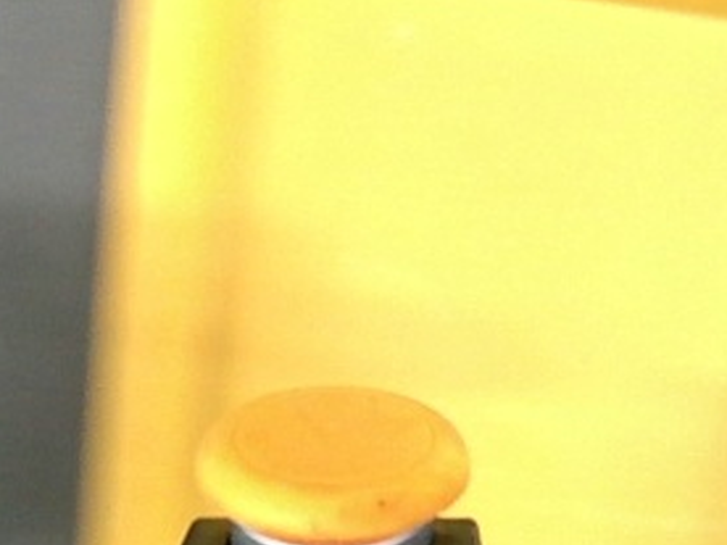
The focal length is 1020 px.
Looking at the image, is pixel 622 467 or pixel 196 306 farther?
pixel 622 467

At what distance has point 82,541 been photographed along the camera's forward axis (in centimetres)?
38.4

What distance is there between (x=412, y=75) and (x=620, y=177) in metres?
0.077

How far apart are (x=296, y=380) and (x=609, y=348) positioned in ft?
0.360

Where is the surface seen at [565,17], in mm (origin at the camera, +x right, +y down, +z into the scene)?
(65, -82, 324)

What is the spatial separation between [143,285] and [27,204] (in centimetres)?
6.0

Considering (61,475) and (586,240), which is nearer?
(586,240)

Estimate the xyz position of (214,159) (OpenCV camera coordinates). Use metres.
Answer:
(-0.048, -0.037, 0.332)

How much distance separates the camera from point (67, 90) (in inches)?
13.34

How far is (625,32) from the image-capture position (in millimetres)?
325

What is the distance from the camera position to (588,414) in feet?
1.182

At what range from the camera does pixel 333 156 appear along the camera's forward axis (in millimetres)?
339

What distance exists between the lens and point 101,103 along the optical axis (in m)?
0.339

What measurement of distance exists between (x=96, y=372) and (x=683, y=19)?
0.766 feet

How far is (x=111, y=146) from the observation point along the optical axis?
34.3cm

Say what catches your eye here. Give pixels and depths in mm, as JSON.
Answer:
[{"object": "orange-yellow cap", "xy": [333, 469], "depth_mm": 146}, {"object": "tray", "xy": [636, 233], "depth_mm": 342}]

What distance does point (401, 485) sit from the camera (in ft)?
0.471

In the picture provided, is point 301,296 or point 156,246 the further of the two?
point 301,296
